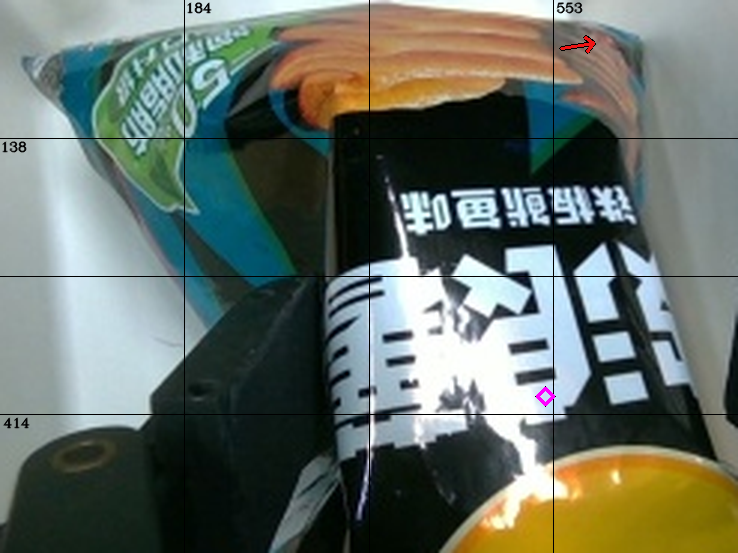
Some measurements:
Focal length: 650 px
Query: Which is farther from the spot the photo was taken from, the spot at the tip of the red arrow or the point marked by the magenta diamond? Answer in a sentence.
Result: The spot at the tip of the red arrow is further.
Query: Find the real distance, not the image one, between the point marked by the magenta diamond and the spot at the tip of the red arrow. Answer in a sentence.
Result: I get 7.0 centimeters.
